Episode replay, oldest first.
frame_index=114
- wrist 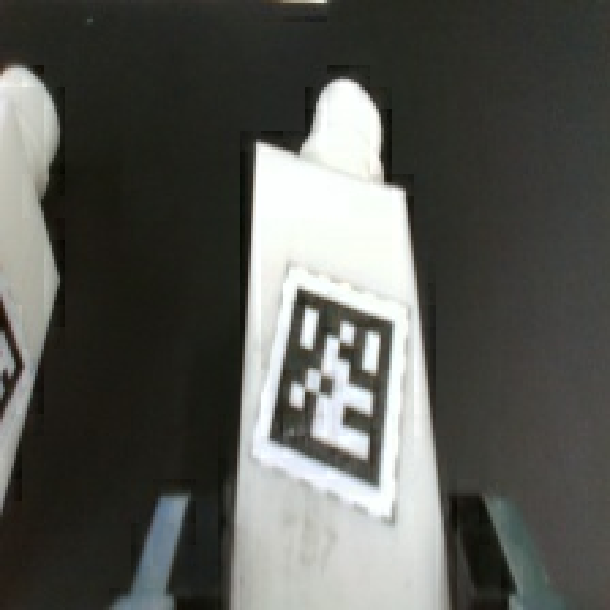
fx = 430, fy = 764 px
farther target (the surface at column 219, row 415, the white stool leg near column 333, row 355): the surface at column 219, row 415
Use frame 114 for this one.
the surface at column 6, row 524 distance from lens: 0.110 m
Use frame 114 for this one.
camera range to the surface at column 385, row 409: 0.073 m
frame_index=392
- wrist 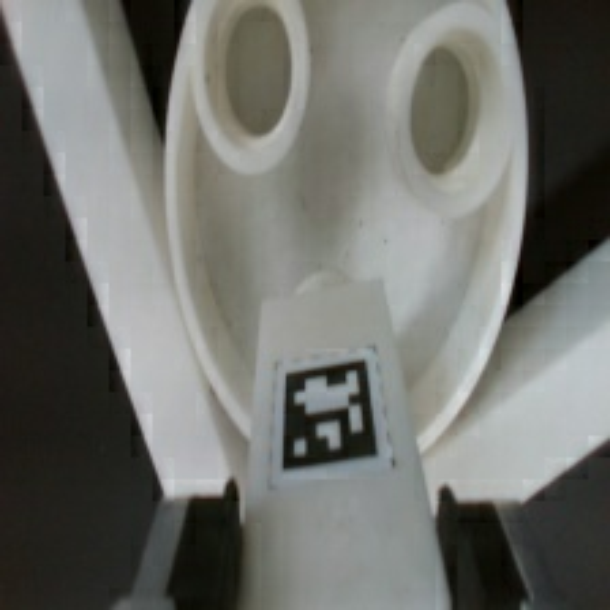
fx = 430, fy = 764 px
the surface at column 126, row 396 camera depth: 0.163 m
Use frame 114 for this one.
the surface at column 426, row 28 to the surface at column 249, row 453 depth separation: 0.096 m
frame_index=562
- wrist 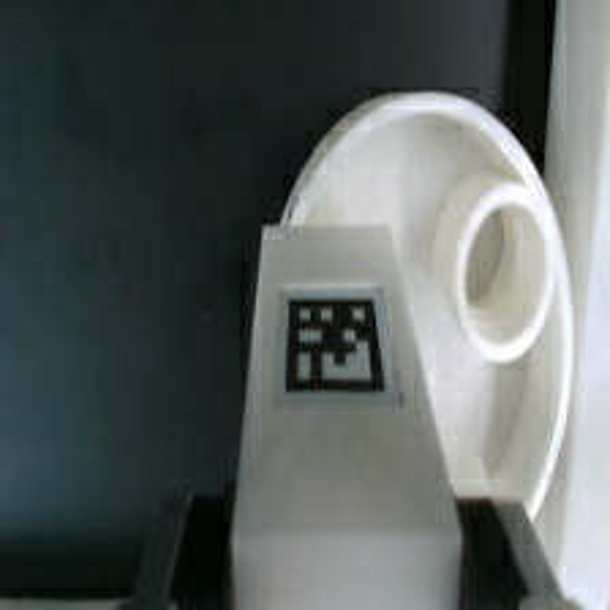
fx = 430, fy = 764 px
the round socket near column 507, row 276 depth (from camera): 0.150 m
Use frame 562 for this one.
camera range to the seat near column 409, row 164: 0.148 m
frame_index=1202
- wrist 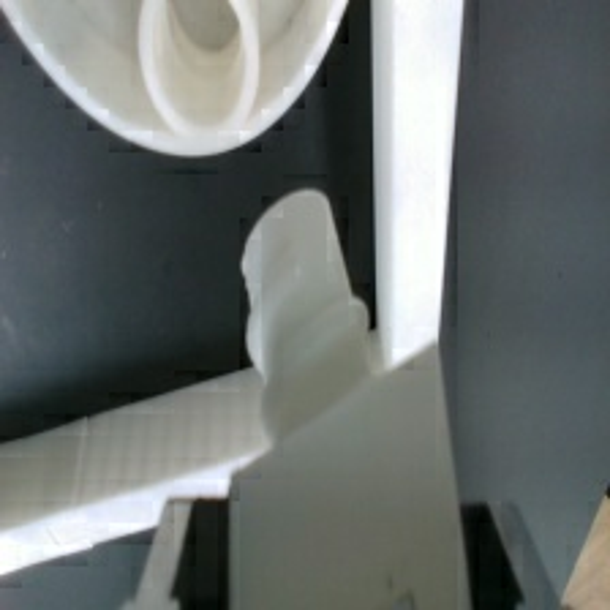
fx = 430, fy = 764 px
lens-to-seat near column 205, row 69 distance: 0.141 m
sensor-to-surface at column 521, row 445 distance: 0.286 m
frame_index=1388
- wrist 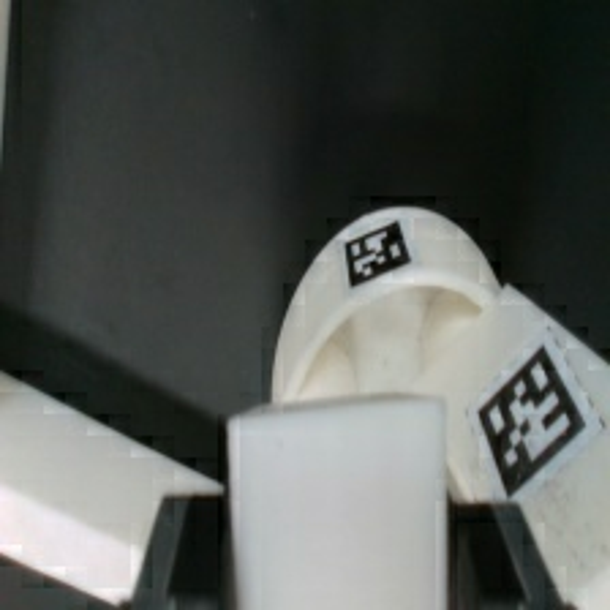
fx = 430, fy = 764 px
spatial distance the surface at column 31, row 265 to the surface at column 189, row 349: 0.060 m
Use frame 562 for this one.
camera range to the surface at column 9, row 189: 0.155 m
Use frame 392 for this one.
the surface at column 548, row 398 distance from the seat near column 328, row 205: 0.076 m
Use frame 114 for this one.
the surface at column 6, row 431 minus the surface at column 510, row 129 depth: -0.043 m
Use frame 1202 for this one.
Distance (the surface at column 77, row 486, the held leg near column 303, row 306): 0.173 m
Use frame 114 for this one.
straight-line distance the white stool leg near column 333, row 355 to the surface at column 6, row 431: 0.089 m
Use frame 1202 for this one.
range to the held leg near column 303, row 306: 0.084 m
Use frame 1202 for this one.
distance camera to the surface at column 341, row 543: 0.071 m
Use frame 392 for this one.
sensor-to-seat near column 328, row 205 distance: 0.144 m
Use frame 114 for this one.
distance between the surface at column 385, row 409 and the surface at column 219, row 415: 0.060 m
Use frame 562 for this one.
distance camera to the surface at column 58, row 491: 0.171 m
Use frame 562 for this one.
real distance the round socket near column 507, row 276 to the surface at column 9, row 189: 0.178 m
